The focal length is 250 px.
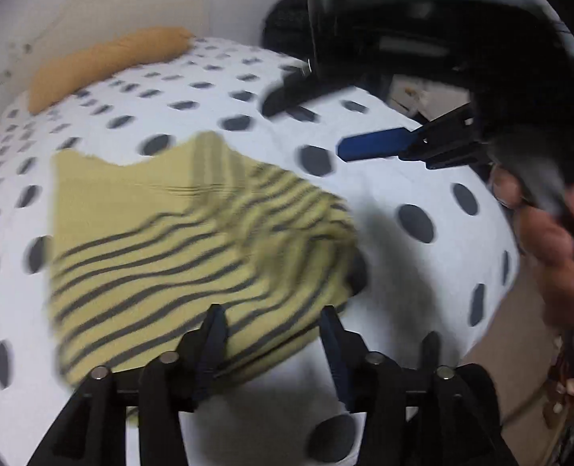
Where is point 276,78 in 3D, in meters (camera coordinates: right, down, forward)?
(-0.021, -0.397, 0.544)

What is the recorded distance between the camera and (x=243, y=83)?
499 millimetres

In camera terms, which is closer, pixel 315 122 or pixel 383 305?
pixel 383 305

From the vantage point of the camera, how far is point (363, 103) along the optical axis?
1.565ft

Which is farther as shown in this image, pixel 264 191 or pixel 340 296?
pixel 264 191

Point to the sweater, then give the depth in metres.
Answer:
[181,250], 0.194 metres

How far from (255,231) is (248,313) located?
76 mm

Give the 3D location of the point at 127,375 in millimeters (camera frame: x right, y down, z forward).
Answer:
(-56, 50, 63)

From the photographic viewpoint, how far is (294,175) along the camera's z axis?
0.27 meters

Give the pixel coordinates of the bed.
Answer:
(417,298)

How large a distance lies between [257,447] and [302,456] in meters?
0.04

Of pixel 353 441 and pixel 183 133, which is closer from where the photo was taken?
pixel 353 441

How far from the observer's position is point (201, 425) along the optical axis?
126 mm

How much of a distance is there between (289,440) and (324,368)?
0.06 meters

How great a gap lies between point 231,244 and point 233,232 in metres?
0.01

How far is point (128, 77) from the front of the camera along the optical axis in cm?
60.3

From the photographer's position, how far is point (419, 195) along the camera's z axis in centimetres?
29.1

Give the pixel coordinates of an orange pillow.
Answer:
(109, 62)

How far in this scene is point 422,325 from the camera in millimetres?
190

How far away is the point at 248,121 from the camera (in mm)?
362
